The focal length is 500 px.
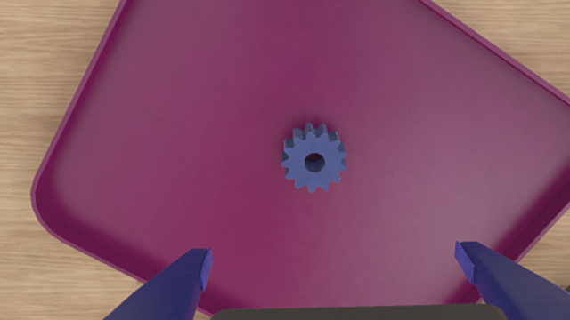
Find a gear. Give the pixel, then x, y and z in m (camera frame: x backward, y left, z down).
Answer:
(313,169), at (-0.278, -0.016, 0.005)

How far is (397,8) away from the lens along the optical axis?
25.8 centimetres

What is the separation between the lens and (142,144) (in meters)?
0.286

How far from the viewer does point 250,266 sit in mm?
315

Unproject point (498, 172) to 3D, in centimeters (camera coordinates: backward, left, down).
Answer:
(-29.0, -12.4, 0.8)

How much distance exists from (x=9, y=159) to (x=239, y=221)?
5.51 inches

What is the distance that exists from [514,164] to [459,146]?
0.035 metres

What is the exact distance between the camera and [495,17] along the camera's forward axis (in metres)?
0.263

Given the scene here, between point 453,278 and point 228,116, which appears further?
point 453,278

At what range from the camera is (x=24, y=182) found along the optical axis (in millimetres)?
299

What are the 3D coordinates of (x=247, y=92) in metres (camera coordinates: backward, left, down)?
(-0.275, 0.021, -0.037)

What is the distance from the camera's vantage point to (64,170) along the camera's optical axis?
292 millimetres

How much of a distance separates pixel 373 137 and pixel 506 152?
7.7 centimetres

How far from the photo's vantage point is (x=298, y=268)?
31.5 cm

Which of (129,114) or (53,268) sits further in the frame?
(53,268)

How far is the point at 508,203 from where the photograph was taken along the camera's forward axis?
29.7 centimetres

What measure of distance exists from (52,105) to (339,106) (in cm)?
16.1

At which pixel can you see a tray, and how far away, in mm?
(225,118), 280 mm

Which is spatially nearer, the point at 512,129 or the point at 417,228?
the point at 512,129
